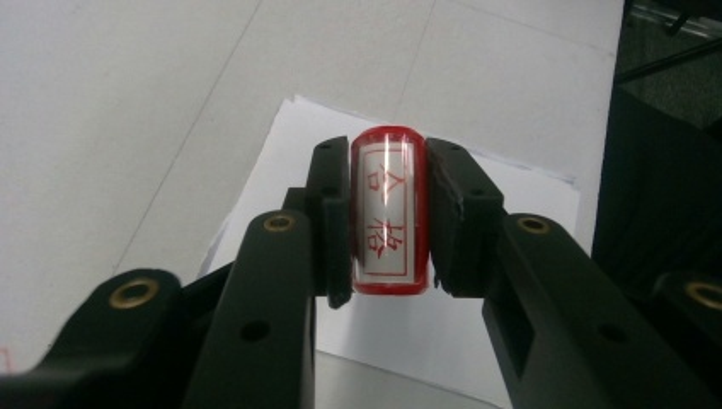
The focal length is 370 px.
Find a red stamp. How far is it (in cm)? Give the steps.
Pixel: (389, 212)
Opposite edges: (389, 126), (389, 293)
Apparent span = 293 − 126 = 167 px
True span ≈ 4.7 cm
Depth = focal length × true span / apparent span = 370 × 4.7 / 167 = 10.4 cm
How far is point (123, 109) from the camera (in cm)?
17.7
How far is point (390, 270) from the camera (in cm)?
10.1
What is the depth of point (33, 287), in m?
0.152
